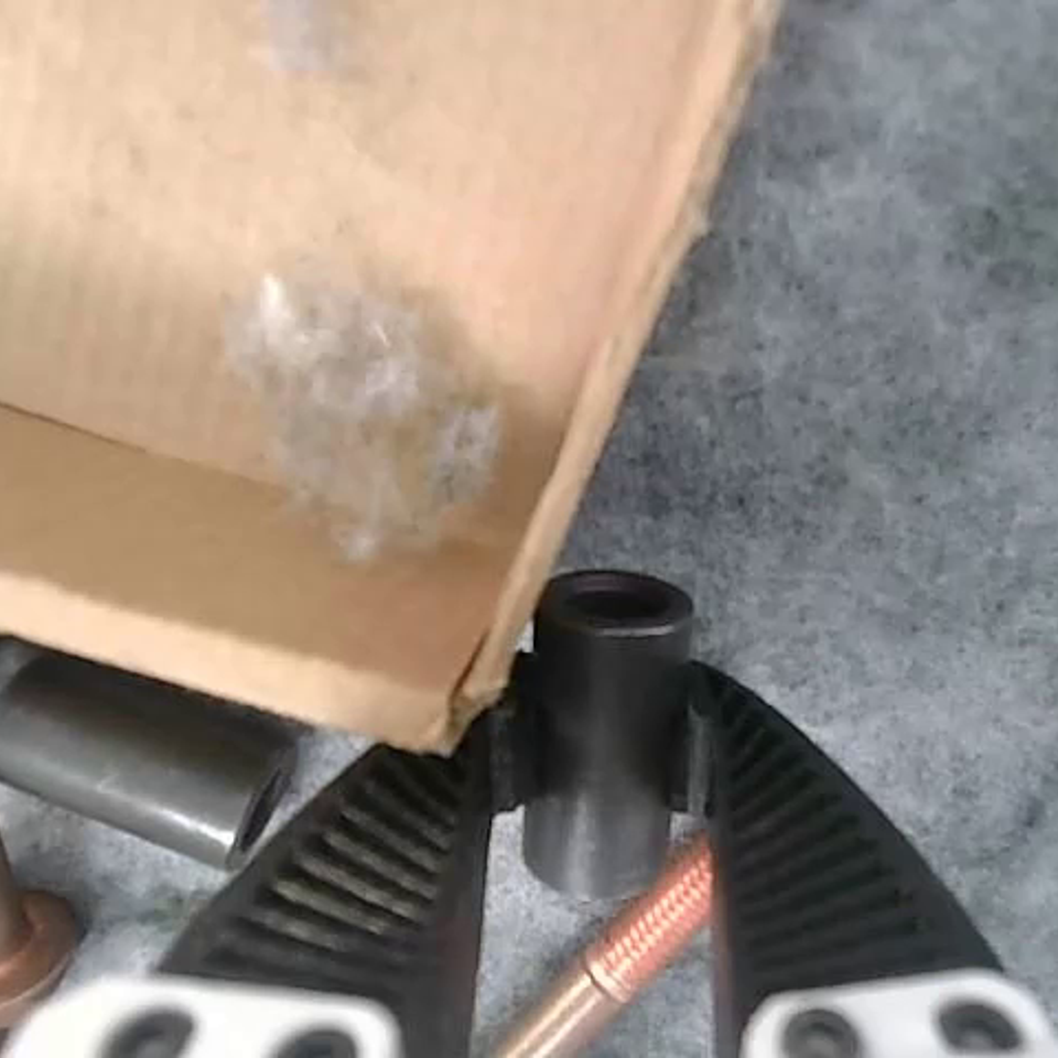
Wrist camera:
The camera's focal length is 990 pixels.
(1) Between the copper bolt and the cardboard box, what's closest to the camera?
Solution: the cardboard box
